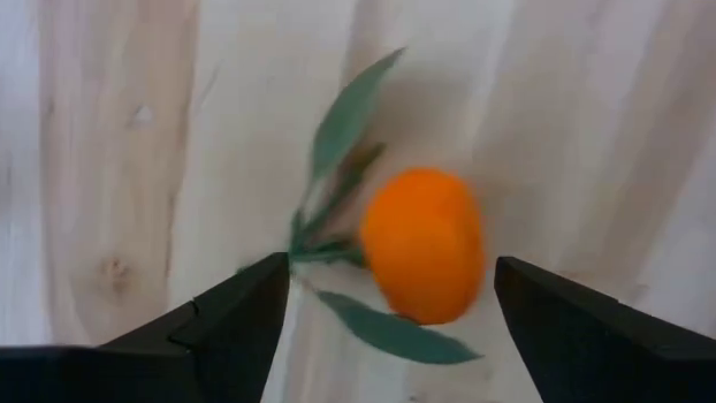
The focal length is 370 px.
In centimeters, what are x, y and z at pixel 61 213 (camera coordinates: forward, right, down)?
(12.1, -9.7, 0.4)

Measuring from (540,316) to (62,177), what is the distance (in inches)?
5.67

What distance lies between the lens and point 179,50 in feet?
0.362

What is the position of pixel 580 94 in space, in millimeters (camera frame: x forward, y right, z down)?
(121, 73, -35)

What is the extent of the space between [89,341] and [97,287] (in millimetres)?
23

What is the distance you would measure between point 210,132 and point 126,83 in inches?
1.09

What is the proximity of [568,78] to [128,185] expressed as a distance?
146 mm

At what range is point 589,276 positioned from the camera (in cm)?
14.1

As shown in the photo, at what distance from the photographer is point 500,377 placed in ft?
0.496

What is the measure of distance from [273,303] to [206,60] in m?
0.074

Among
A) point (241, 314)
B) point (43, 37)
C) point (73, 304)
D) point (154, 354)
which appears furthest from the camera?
point (73, 304)

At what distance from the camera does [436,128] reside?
12.1cm

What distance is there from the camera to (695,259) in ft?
0.464

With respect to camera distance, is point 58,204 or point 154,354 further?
point 58,204

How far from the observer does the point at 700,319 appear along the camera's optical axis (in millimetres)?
149

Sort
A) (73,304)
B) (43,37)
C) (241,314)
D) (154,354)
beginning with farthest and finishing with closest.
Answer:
(73,304), (43,37), (241,314), (154,354)

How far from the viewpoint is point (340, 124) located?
11.4 cm

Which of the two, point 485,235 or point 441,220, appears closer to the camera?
point 441,220

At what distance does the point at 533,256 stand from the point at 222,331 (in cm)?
11.3

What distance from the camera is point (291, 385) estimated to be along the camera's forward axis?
14.6 cm

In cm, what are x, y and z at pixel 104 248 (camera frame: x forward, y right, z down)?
(12.5, -8.6, 1.6)

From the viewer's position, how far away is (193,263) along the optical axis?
129mm

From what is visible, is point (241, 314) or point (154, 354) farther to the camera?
point (241, 314)
